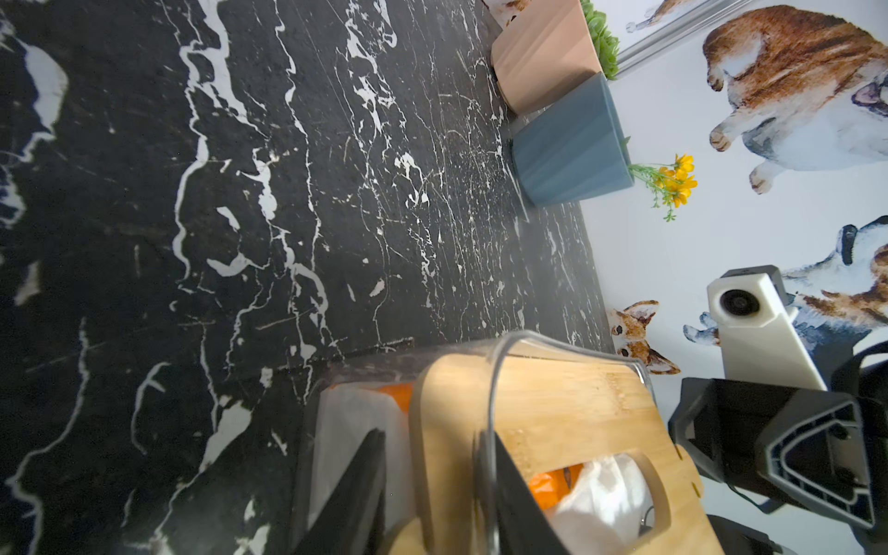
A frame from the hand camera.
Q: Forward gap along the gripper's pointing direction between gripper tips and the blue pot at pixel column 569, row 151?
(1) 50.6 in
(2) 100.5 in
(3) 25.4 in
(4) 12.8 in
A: (4)
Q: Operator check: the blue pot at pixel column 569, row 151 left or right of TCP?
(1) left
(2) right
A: (2)
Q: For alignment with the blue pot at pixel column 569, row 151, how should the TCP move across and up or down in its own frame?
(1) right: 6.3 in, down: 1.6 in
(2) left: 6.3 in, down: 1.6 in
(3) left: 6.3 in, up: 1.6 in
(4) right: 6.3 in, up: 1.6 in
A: (4)
